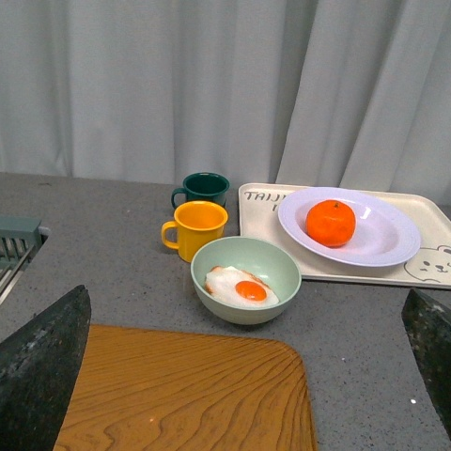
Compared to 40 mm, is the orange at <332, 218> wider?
yes
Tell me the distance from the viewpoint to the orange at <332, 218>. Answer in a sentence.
The distance between the lens and the orange at <332, 218> is 564 mm.
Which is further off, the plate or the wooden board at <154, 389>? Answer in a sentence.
Of the plate and the wooden board at <154, 389>, the one with the larger depth is the plate.
